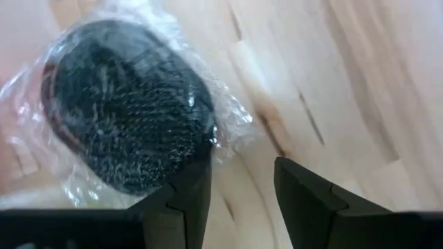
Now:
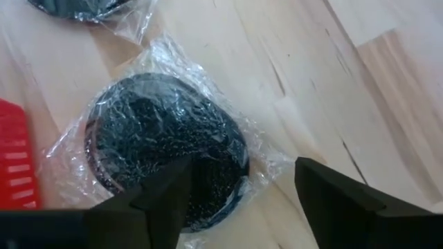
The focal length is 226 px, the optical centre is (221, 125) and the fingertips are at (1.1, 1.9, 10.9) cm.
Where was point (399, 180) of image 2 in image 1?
[356, 137]
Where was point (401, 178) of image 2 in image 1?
[359, 135]
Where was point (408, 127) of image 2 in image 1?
[371, 80]
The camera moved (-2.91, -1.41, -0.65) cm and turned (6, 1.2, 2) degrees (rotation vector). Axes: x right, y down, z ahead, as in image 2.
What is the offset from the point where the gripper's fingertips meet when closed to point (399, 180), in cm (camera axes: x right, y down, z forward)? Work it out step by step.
Match in image 1: (356, 137)
Lens distortion: small
Without the rotation = (356, 137) rotated by (-6, -1.2, -2) degrees = (352, 156)
Disparity in x = 352 - 399 = -47 px
Pixels from centre = 352 - 221 = 131 px
Depth = (focal length · move right - pixels from centre · move ahead) / disparity = (226 · (-2.91) - 131 · (-0.65)) / (-47) = (-657.66 - (-85.15)) / (-47) = -572.51 / (-47) = 12.2 cm
Right of the camera = (x - centre x) · depth / focal length = (399 - 221) · 12.2 / 226 = 9.6 cm
Down from the camera = (y - centre y) · depth / focal length = (180 - 125) · 12.2 / 226 = 3.0 cm
Offset = (right, down, depth) - fingertips = (9.6, 3.0, 12.2) - (1.1, 1.9, 10.9) = (8.5, 1.1, 1.3) cm
Between the fingers? no
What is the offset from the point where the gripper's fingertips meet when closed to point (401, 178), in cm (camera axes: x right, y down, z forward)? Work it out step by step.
Match in image 1: (359, 135)
Lens distortion: small
Without the rotation = (359, 135) rotated by (-6, -1.2, -2) degrees = (354, 154)
Disparity in x = 354 - 401 = -47 px
Pixels from centre = 354 - 221 = 133 px
Depth = (focal length · move right - pixels from centre · move ahead) / disparity = (226 · (-2.91) - 133 · (-0.65)) / (-47) = (-657.66 - (-86.45)) / (-47) = -571.21 / (-47) = 12.2 cm
Right of the camera ≈ 9.9 cm
Down from the camera ≈ 2.9 cm
Offset = (right, down, depth) - fingertips = (9.9, 2.9, 12.2) - (1.1, 1.9, 10.9) = (8.8, 1.0, 1.3) cm
Between the fingers? no
